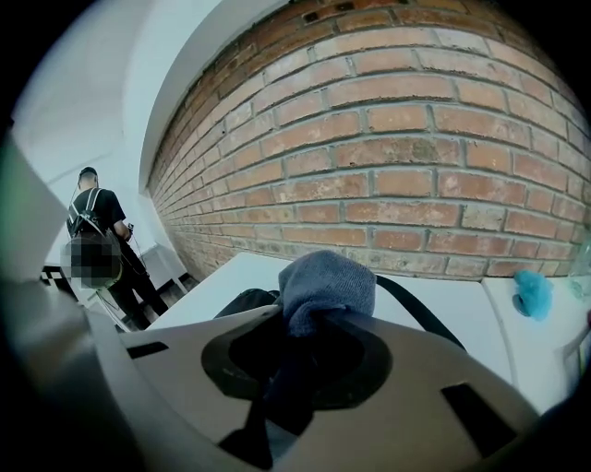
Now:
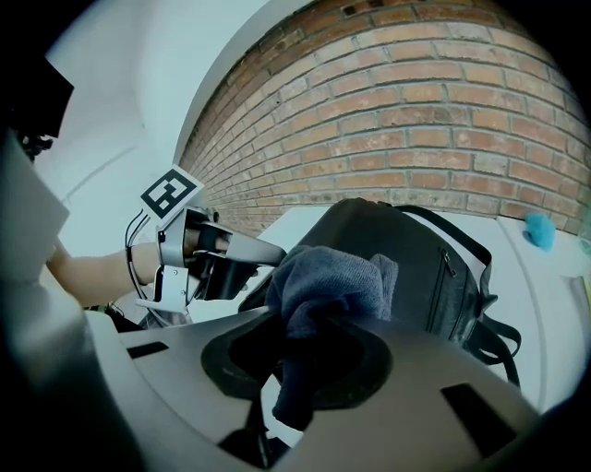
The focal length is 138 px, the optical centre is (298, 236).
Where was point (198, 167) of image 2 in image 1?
[161, 189]
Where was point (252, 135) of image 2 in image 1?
[201, 167]
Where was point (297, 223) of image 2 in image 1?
[236, 279]
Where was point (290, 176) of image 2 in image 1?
[236, 218]
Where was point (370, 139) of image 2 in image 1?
[321, 184]
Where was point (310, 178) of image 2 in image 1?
[256, 224]
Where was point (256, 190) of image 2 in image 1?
[207, 226]
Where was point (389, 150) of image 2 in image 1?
[345, 200]
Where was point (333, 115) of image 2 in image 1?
[277, 151]
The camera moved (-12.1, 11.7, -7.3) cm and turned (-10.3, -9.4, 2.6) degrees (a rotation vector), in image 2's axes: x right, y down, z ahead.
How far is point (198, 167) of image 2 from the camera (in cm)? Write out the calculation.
Match in image 1: (161, 189)
Lens distortion: too large to triangulate
Estimated depth ≈ 105.5 cm
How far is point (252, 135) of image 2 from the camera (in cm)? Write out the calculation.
Match in image 1: (201, 167)
Lens distortion: too large to triangulate
Estimated depth ≈ 54.5 cm
